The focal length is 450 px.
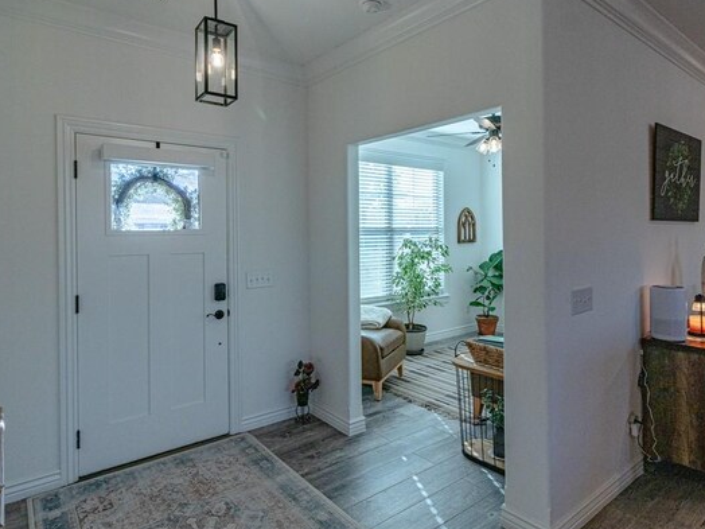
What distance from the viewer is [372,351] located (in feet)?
13.6

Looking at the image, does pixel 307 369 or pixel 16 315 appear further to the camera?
pixel 307 369

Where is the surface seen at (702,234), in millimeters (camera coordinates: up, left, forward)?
(243, -2819, 3566)

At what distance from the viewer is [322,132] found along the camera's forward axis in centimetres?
356

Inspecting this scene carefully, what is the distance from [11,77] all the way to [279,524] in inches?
113

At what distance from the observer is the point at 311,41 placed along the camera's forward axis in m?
3.11

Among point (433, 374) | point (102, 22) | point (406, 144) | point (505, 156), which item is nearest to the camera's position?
point (505, 156)

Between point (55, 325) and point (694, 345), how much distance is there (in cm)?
376

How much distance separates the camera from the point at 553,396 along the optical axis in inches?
85.6

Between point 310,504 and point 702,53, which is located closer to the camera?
point 310,504

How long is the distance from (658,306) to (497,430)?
1259 millimetres

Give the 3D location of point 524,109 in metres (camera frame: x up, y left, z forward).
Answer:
(0.76, -0.83, 2.13)

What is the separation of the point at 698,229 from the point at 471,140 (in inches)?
122

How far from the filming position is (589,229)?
2357mm

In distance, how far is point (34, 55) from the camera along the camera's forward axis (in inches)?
100

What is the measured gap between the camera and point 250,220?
3.44 m

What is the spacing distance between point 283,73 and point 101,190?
5.43ft

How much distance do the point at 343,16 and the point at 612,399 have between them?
2818mm

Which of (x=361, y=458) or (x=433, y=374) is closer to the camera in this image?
(x=361, y=458)

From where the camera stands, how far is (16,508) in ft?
8.28

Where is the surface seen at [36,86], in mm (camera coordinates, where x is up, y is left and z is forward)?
(1044, 1850, 2564)

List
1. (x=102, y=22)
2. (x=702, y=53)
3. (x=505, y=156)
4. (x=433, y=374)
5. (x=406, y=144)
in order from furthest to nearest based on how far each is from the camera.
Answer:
(x=406, y=144) > (x=433, y=374) > (x=702, y=53) > (x=102, y=22) > (x=505, y=156)

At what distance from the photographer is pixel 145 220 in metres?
2.98
